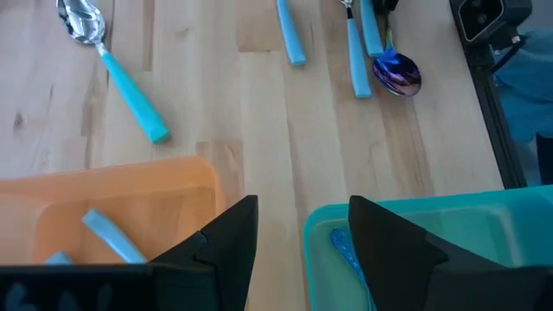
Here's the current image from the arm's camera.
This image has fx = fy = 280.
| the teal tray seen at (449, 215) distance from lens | 0.242 meters |
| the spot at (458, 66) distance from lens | 0.279 meters |
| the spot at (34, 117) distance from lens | 0.271 meters |
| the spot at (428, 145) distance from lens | 0.259 meters |
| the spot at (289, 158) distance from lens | 0.258 meters |
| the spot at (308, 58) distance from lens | 0.284 meters |
